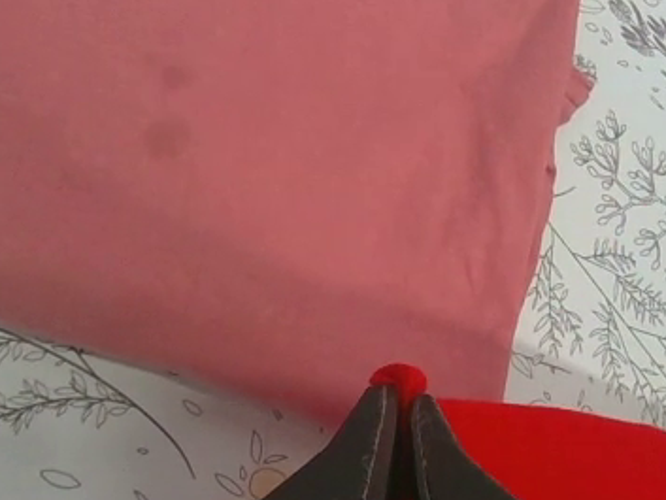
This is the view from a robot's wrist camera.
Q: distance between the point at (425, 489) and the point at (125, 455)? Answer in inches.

6.2 inches

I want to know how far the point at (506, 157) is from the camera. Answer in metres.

0.268 metres

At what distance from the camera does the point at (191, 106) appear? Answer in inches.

9.1 inches

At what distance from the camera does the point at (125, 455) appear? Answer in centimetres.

22.7 centimetres

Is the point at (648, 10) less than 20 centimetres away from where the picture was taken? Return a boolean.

false

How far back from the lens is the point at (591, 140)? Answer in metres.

0.315 metres

